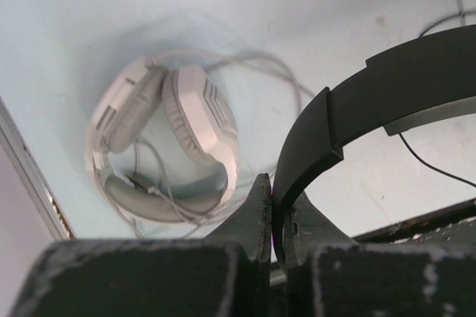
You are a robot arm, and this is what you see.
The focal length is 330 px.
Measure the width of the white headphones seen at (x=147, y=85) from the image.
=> ~16.2 centimeters
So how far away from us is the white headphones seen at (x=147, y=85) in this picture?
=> ~34.6 centimeters
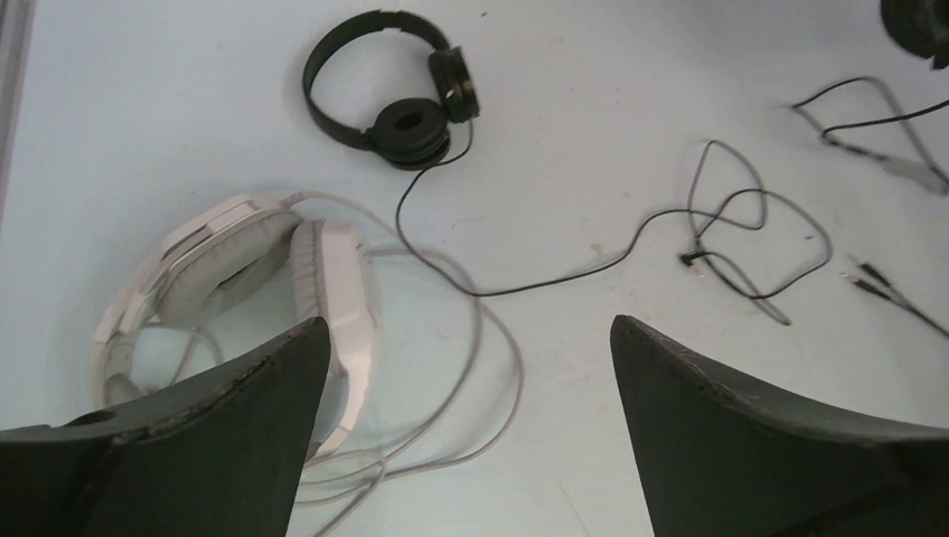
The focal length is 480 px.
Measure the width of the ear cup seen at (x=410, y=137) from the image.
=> ~6.9 centimeters
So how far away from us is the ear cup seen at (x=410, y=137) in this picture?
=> ~42.2 centimeters
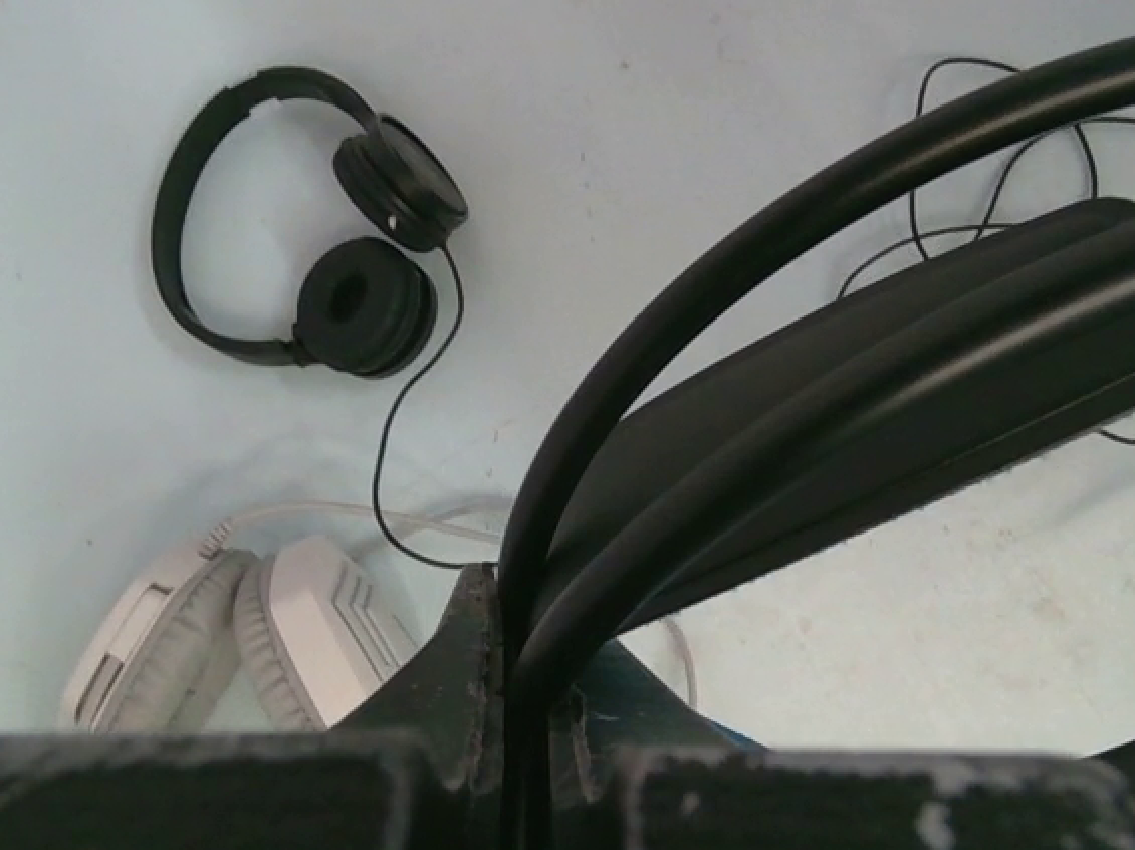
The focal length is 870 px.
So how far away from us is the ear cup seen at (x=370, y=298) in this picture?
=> ~41.9 centimeters
